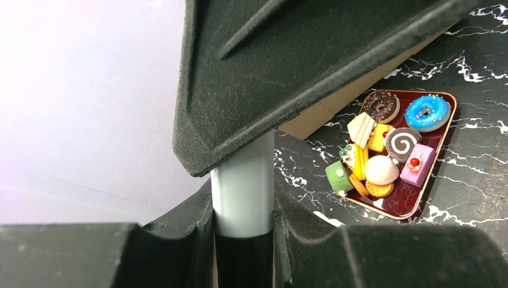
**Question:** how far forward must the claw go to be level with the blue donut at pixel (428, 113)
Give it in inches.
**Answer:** The blue donut at pixel (428, 113): 9.9 in.

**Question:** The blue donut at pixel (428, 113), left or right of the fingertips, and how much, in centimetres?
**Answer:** It's 31.8 cm right.

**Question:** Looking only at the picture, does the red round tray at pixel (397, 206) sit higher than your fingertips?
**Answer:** No.

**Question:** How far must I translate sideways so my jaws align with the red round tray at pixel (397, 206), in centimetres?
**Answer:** 26.6 cm right.

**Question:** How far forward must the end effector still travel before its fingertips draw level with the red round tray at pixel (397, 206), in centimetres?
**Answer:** About 12.9 cm along the axis.

